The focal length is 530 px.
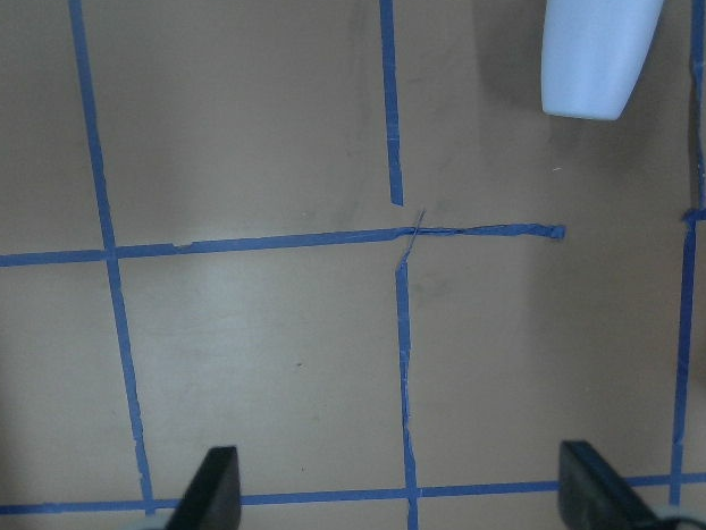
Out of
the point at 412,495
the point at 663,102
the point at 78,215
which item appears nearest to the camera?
the point at 663,102

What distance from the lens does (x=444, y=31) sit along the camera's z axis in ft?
1.32

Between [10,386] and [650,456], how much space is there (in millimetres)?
574

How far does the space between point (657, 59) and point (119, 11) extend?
0.42 m

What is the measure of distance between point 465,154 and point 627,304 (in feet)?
0.61

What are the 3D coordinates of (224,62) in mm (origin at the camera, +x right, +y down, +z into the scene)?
(-101, -158, 413)

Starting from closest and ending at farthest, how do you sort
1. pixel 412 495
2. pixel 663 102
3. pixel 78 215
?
pixel 663 102 < pixel 78 215 < pixel 412 495

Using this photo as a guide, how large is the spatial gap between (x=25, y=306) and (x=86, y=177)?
12.8 centimetres

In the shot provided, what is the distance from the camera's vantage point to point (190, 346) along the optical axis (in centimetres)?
45.8

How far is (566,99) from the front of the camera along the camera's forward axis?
0.36 meters

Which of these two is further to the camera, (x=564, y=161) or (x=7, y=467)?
(x=7, y=467)

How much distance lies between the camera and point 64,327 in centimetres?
45.8

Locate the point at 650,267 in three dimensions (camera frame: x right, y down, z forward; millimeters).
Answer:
(246, 2, 434)

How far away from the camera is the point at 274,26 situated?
40.7cm

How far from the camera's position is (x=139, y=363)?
0.46m

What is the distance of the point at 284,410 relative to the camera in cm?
46.7

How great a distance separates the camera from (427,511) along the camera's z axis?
482 mm

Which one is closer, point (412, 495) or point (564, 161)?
point (564, 161)

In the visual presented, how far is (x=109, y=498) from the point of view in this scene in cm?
48.9

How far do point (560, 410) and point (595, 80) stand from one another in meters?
0.27

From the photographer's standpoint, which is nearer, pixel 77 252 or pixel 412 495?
pixel 77 252

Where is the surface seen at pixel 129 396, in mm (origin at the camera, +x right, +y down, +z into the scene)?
(-198, 117, 468)

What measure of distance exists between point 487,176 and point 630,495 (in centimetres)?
33.6
